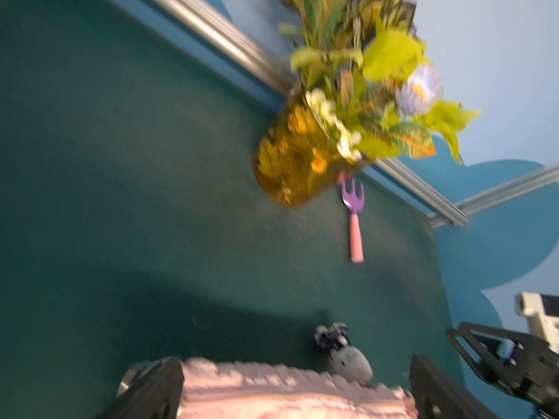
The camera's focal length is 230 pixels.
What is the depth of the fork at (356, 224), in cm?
49.4
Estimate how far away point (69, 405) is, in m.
0.209
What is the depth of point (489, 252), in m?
0.692
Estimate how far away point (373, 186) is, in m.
0.650
